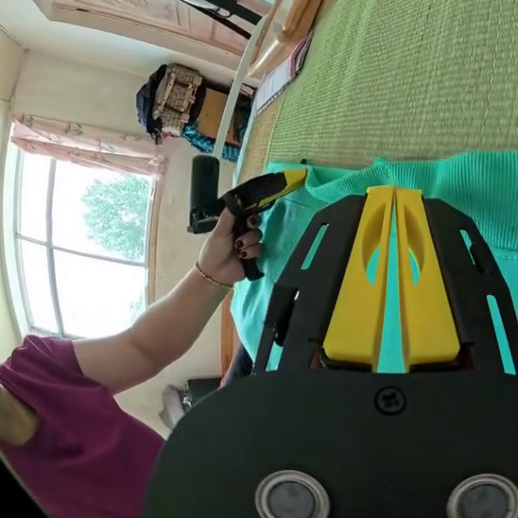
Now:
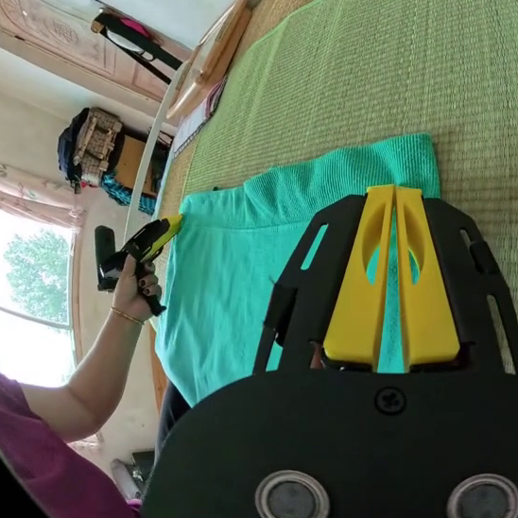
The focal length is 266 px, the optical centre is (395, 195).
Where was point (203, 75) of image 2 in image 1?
[286, 31]
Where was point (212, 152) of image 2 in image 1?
[299, 116]
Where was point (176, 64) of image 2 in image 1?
[255, 19]
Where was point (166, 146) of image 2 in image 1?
[249, 99]
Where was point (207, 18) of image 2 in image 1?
out of view
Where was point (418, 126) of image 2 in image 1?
out of view
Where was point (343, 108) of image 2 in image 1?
[476, 92]
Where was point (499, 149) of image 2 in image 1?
out of view
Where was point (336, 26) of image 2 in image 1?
out of view
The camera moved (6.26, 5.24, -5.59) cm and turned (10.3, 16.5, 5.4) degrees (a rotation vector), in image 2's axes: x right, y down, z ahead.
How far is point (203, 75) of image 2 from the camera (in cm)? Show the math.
In image 1: (286, 31)
Lens distortion: too large to triangulate
Depth ≈ 61.7 cm
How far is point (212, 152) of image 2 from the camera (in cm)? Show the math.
In image 1: (299, 116)
Lens distortion: too large to triangulate
Depth ≈ 56.6 cm
